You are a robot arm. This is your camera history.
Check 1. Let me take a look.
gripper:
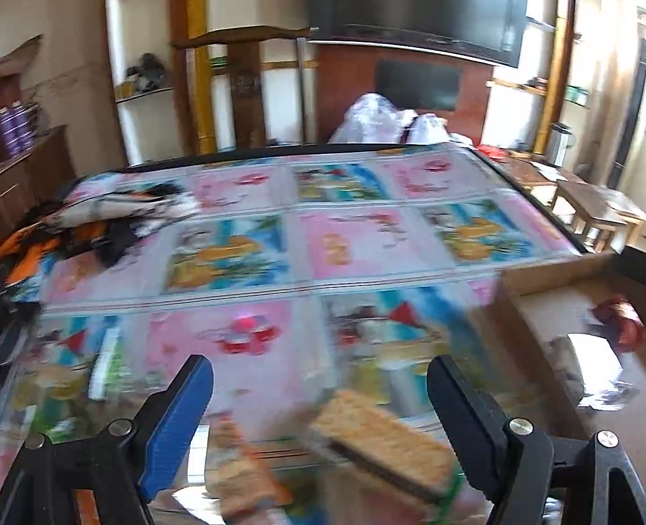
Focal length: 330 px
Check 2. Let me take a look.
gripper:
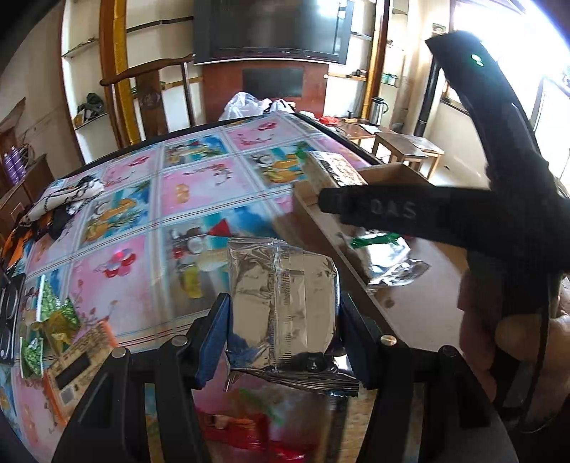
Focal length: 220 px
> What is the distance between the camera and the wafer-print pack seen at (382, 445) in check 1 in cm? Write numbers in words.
seventeen centimetres
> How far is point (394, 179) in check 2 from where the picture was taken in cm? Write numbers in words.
thirty-one centimetres
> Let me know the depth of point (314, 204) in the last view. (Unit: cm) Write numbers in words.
twenty-eight centimetres
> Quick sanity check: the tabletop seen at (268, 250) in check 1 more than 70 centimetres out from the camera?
no
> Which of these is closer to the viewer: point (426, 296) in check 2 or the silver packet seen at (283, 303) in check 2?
the silver packet seen at (283, 303) in check 2
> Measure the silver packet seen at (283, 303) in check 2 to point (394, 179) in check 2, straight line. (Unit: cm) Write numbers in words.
thirty centimetres
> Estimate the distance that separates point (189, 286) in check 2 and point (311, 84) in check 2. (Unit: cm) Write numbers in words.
one hundred ninety-four centimetres
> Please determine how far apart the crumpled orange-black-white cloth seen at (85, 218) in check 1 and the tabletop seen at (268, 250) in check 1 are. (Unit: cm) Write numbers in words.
twenty-four centimetres
